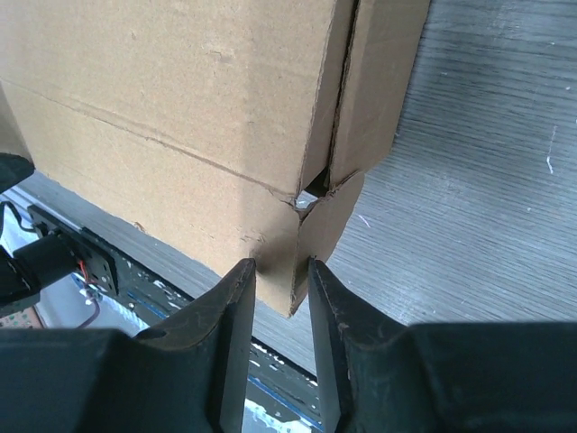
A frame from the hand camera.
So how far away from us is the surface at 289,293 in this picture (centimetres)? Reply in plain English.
The surface at 289,293 sits 14.3 centimeters from the camera.
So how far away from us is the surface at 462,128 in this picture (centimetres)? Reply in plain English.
The surface at 462,128 sits 16.2 centimeters from the camera.
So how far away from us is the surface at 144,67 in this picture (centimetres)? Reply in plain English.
The surface at 144,67 sits 13.7 centimeters from the camera.
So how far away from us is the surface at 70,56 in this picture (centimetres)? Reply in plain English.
The surface at 70,56 sits 16.2 centimeters from the camera.
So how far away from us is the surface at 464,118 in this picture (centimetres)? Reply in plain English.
The surface at 464,118 sits 16.0 centimeters from the camera.
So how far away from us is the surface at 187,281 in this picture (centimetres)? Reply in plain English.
The surface at 187,281 sits 37.3 centimeters from the camera.
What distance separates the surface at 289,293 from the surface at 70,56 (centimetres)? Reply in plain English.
The real-world distance between the surface at 289,293 and the surface at 70,56 is approximately 14.8 centimeters.
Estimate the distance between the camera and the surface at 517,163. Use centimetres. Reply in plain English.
The distance between the lens and the surface at 517,163 is 15.6 centimeters.
